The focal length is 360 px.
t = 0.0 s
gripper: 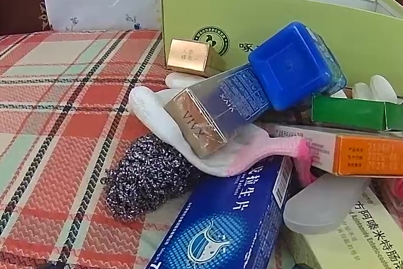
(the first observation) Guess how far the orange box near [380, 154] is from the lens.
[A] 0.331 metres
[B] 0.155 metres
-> [B] 0.155 metres
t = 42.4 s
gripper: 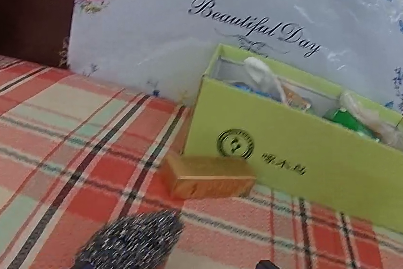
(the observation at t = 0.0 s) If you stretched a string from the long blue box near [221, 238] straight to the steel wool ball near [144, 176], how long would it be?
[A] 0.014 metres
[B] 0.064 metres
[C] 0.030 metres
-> [B] 0.064 metres
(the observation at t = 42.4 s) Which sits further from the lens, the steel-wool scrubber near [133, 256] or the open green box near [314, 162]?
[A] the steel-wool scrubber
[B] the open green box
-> [B] the open green box
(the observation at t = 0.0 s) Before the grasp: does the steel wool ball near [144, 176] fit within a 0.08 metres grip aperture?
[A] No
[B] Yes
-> [B] Yes
